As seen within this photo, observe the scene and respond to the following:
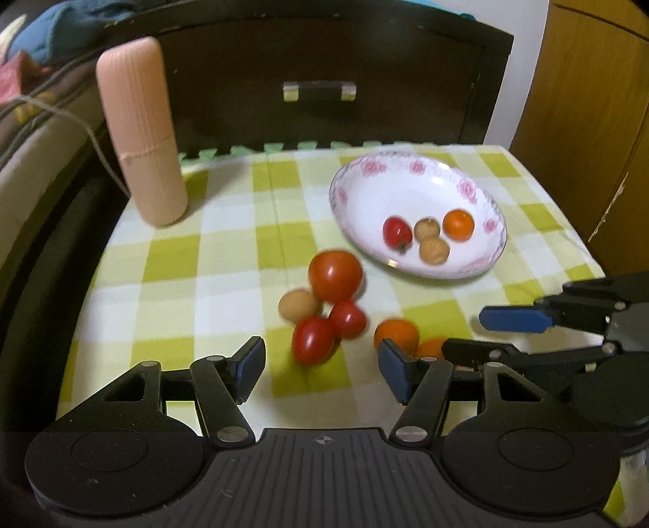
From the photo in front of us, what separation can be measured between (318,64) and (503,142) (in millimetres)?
846

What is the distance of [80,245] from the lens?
25.5cm

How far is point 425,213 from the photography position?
0.312 meters

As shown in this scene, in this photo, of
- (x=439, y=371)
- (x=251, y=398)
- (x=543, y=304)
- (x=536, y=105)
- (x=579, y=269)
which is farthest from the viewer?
(x=536, y=105)

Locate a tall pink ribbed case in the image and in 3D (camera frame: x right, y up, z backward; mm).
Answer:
(140, 130), at (-153, 120, -198)

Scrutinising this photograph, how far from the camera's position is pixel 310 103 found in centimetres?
35.2

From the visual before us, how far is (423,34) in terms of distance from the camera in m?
0.281

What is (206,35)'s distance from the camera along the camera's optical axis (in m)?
0.254

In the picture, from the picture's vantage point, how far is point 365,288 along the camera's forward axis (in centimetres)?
25.9

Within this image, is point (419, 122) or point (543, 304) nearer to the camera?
point (543, 304)

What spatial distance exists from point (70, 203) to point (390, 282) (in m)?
0.352

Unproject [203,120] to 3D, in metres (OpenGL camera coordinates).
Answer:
(-0.160, 0.205, -0.344)

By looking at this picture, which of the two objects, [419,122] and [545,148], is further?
[545,148]

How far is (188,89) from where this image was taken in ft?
1.003

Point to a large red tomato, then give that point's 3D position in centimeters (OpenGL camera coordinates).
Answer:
(335, 275), at (0.8, 0.0, -22.3)

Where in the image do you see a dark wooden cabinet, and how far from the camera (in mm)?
(324, 53), 300 mm

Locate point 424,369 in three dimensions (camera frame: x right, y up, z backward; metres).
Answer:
(0.037, -0.035, -0.104)

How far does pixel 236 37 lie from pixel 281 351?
34.7 centimetres

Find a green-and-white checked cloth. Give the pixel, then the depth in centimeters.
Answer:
[170,259], 26.3 centimeters

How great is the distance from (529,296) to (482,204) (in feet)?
0.374

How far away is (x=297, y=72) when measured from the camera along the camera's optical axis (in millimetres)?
316

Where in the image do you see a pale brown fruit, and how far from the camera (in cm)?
(297,305), 22.0 cm
